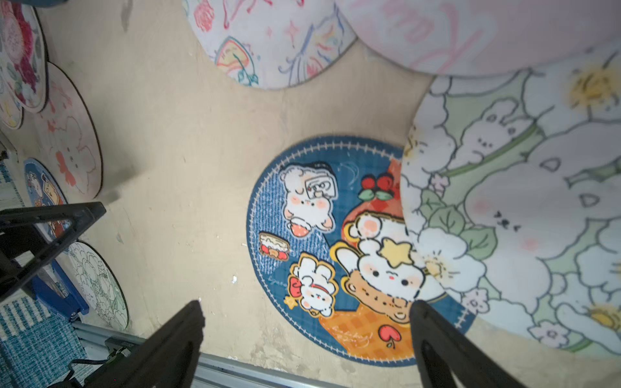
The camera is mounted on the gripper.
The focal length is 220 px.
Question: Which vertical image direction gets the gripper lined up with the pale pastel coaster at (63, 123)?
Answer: up

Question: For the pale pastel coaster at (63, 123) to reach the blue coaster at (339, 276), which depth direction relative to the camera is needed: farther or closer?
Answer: closer

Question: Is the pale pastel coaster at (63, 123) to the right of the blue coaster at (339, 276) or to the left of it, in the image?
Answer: left

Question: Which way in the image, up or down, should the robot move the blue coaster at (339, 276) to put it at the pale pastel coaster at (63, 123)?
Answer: up

